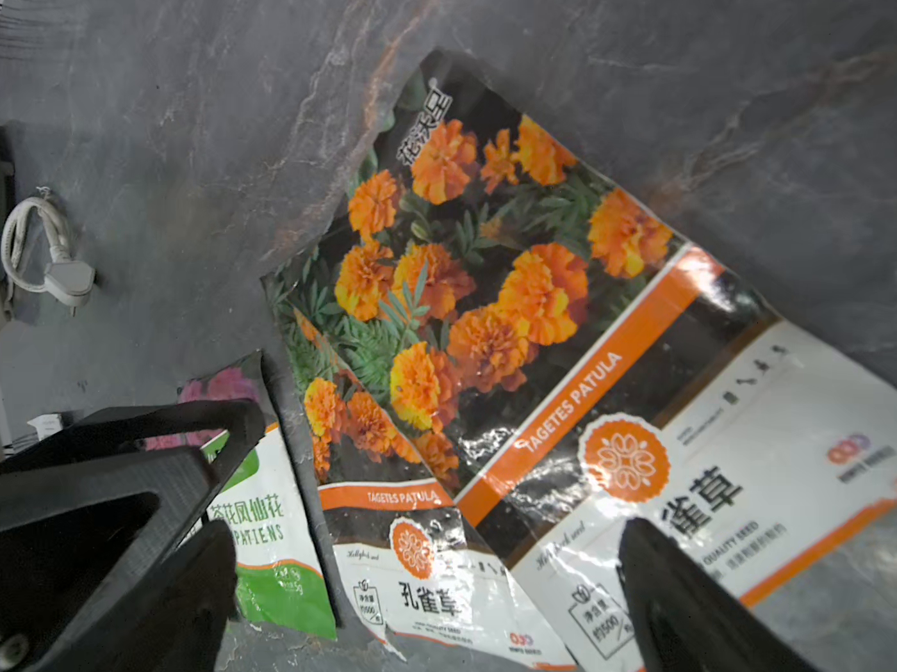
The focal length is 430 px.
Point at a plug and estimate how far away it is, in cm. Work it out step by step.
Pixel: (68, 276)
Edges: (51, 263), (88, 295)
Size in the image = √((88 - 51)² + (295 - 263)²) = 49 px
Real size ≈ 3.8 cm
Distance from the camera = focal length · real size / size in the image = 430 · 3.8 / 49 = 33.3 cm
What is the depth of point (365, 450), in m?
0.194
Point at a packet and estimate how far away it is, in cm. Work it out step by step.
Pixel: (611, 388)
Edges: (485, 547), (706, 252)
Size in the image = √((706 - 485)² + (547 - 252)²) = 369 px
Real size ≈ 11.5 cm
Distance from the camera = focal length · real size / size in the image = 430 · 11.5 / 369 = 13.4 cm
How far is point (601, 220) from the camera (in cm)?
12.7
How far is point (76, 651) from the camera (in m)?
0.060
